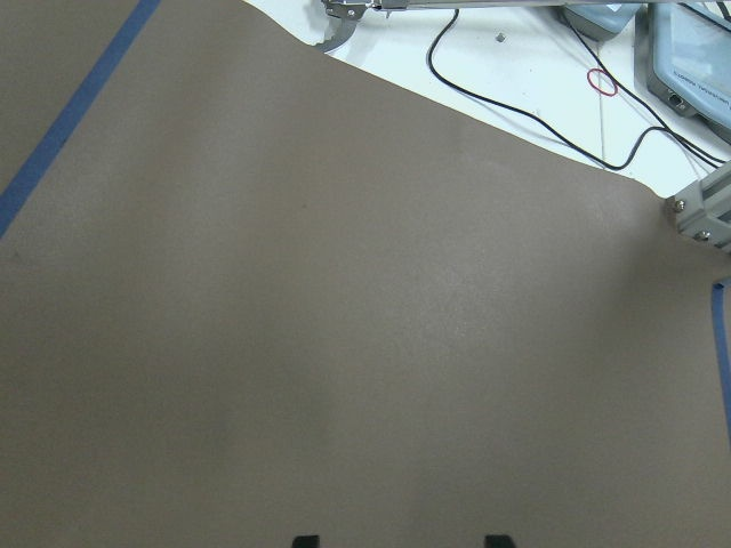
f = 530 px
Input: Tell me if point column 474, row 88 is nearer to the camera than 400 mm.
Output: Nope.
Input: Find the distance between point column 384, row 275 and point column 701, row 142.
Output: Around 549 mm.
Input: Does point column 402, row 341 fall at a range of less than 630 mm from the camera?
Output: Yep.
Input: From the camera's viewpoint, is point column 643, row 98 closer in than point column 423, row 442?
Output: Nope.
